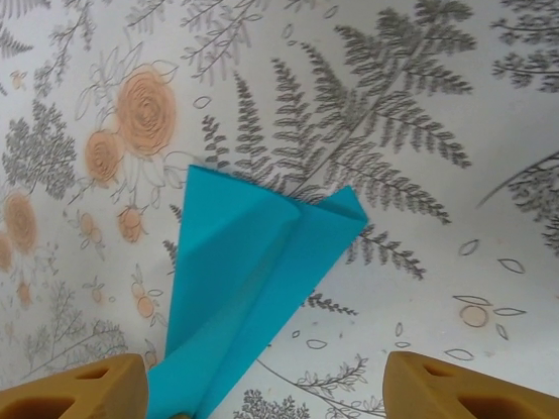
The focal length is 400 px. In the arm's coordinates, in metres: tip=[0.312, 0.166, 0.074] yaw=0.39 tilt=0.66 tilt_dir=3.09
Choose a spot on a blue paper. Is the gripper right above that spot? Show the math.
Blue paper: at (256, 248)
Where the gripper would land: (362, 296)
Gap right in the image: about -0.044 m
Gap up in the image: about 0.012 m
Image right, in the arm's axes = (cos(yaw), sin(yaw)) = (cos(0.39), sin(0.39)) = (0.925, 0.380)
Image up, in the arm's axes = (-sin(yaw), cos(yaw)) = (-0.380, 0.925)
Move = gap right * image right + gap up * image up = -0.044 * (0.925, 0.380) + 0.012 * (-0.380, 0.925) = (-0.045, -0.006) m
Goal = tip + move = (0.312, 0.166) + (-0.045, -0.006) = (0.267, 0.160) m
Length of the move = sqrt((-0.045)^2 + (-0.006)^2) = 0.045 m
Lined up (within 0.02 m)? 0.045 >= 0.02, so no
